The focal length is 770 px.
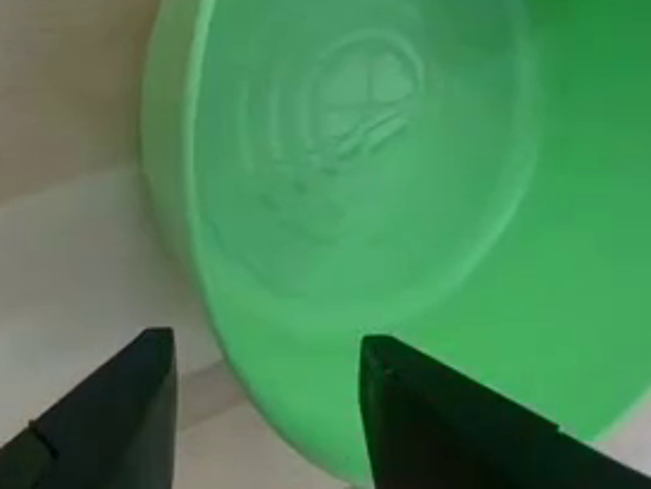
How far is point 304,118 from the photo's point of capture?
0.152 metres

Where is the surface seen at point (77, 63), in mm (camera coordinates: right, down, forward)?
(-43, -31, 127)

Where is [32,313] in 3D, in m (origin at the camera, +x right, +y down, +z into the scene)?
(-0.053, 0.012, 0.132)

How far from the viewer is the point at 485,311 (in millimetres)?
171

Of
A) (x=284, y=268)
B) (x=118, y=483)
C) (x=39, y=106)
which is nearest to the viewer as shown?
(x=118, y=483)

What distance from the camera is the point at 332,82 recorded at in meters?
0.154

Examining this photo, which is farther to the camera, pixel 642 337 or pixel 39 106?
pixel 642 337

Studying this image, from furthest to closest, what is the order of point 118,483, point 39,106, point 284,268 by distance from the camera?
point 284,268
point 39,106
point 118,483

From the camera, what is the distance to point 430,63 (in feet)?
0.545

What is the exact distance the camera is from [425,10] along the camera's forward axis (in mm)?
162

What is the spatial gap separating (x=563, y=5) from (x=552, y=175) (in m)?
0.035

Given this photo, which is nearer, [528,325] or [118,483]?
[118,483]

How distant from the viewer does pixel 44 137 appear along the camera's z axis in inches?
4.97

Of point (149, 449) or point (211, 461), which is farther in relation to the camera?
point (211, 461)

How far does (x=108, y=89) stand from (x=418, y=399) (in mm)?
78

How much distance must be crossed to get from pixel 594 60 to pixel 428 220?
0.047 m

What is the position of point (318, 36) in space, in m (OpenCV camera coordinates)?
(-0.002, -0.040, 0.150)

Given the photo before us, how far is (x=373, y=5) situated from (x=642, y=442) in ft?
0.528

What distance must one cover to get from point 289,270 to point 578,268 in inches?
2.35

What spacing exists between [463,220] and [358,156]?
31 millimetres

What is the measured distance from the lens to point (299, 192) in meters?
0.155

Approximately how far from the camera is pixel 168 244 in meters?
0.143

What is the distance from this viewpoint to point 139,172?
13.8 cm
